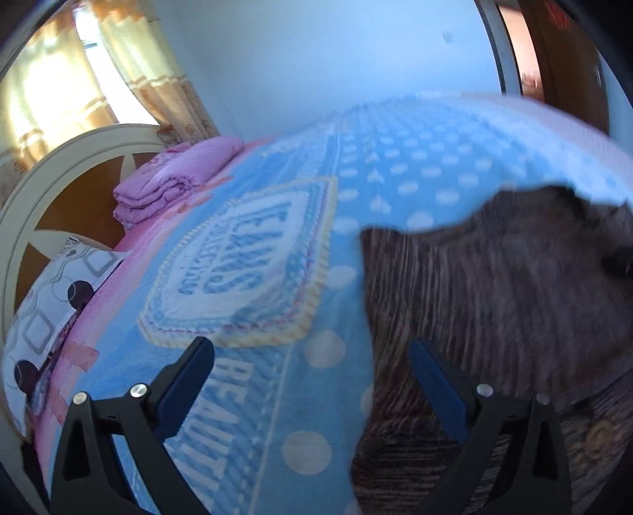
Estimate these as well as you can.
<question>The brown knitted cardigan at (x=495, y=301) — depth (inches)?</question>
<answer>5.1 in</answer>
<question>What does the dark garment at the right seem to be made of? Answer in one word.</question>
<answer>Knit</answer>
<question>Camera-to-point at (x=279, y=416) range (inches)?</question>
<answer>5.4 in</answer>
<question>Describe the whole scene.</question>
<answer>A bed with a blue dotted cover stands in a room with pale blue walls, with a brown garment lying on it and a pillow and a folded pink-purple blanket near the headboard. Bright light comes through a window with yellowish curtains, and a doorway is visible at the back right. Two dark gripper fingers reach in from the bottom of the view.</answer>
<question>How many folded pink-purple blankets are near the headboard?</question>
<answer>There is one folded pink-purple blanket near the headboard.</answer>
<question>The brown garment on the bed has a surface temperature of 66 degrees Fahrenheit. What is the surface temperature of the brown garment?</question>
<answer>66 degrees Fahrenheit</answer>
